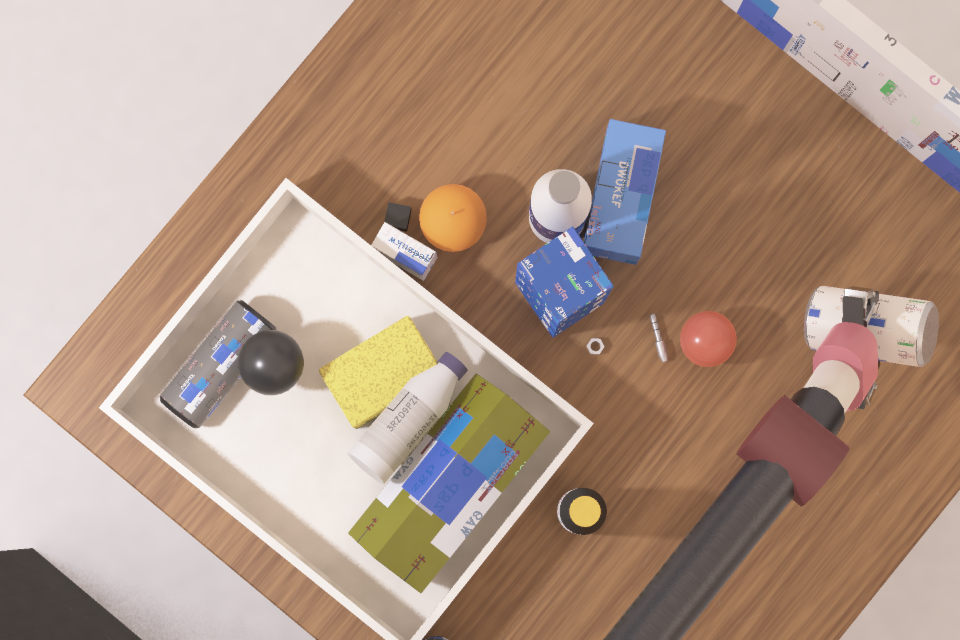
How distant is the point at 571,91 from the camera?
2.470 meters

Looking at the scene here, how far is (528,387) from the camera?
2442mm

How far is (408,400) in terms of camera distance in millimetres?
2358

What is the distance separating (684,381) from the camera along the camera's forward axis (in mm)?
2445

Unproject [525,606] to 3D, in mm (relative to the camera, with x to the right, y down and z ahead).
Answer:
(47, 296, 2427)

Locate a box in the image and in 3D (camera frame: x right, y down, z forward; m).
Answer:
(448, 483), at (-0.031, 0.163, 2.344)

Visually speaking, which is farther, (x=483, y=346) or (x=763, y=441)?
(x=483, y=346)

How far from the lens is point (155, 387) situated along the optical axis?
2.444 m

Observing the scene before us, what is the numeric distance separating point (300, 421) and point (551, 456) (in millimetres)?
264

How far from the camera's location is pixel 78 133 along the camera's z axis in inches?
132.01

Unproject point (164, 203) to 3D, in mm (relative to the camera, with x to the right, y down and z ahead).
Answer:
(-450, -166, 3345)

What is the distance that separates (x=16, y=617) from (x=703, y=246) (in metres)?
0.937

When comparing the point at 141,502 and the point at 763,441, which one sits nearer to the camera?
the point at 763,441

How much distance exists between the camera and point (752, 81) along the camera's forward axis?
247.0cm

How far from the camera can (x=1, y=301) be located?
3.334 meters

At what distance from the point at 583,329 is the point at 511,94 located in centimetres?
25.9

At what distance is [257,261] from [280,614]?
38.18 inches

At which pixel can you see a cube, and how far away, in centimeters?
(398, 216), 243.6 centimeters

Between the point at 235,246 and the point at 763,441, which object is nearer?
the point at 763,441
